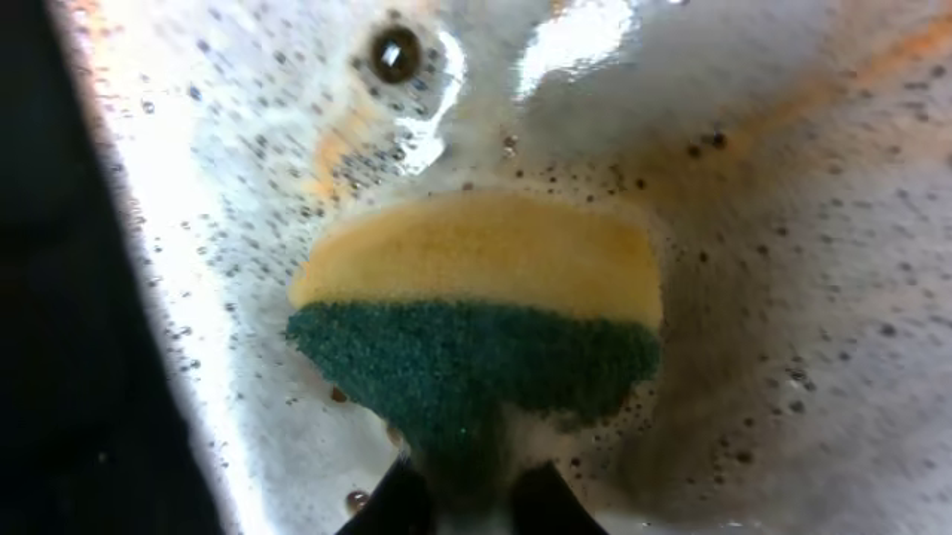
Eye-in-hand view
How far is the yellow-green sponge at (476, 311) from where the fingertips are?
0.036 metres
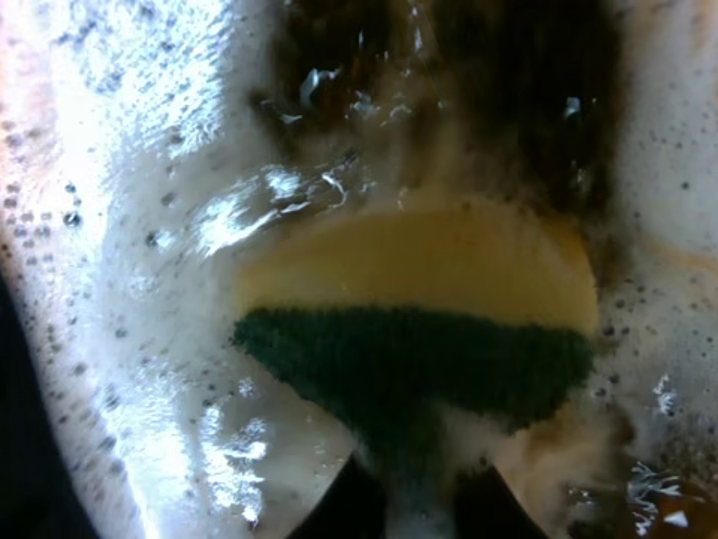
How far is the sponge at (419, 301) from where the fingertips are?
0.037 metres
